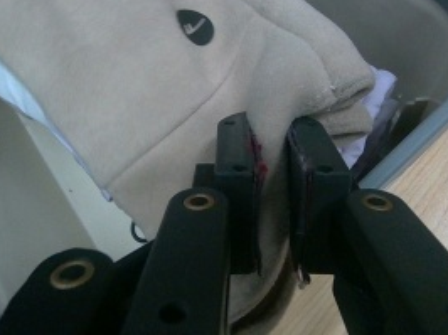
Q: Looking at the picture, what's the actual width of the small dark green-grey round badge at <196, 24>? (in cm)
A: About 1.1 centimeters.
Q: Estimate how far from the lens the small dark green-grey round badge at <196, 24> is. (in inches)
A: About 5.1 inches.
